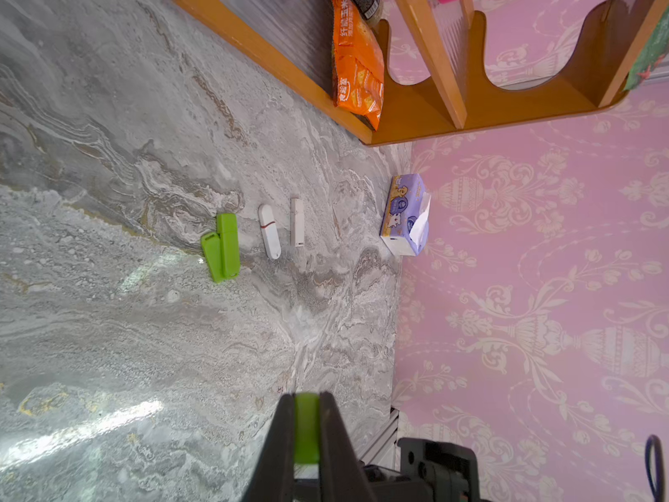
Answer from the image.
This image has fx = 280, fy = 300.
Question: How far does the camera sit from the spot at pixel 459,267 in metres?
Answer: 0.71 m

Question: How far back from the lens is the spot at pixel 455,364 in metres?
Answer: 0.70 m

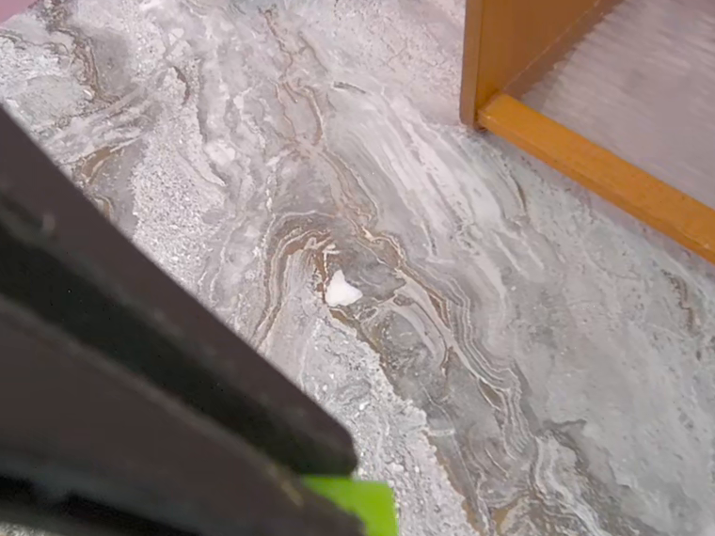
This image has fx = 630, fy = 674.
Question: How far does the camera sit from the spot at pixel 645,293 in metres?
Answer: 0.33 m

Question: How far back from the lens is the spot at pixel 705,351 in metres?
Answer: 0.31 m

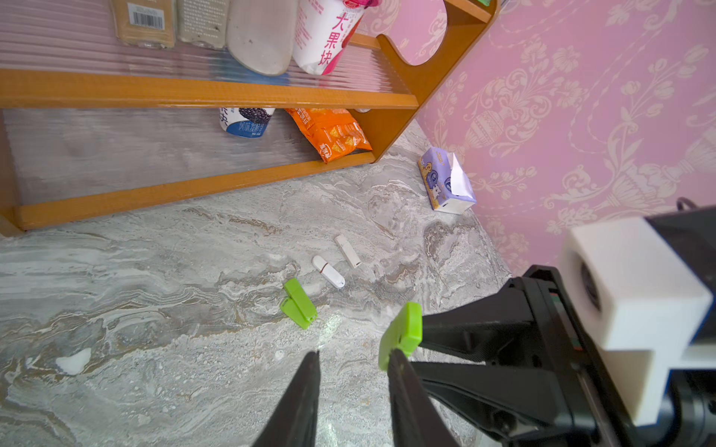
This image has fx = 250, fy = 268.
Question: How far does the camera sit from the spot at pixel 637,96 in metres?
Answer: 0.46 m

Question: How far back from the lens is the spot at pixel 567,388 in metres?
Answer: 0.11 m

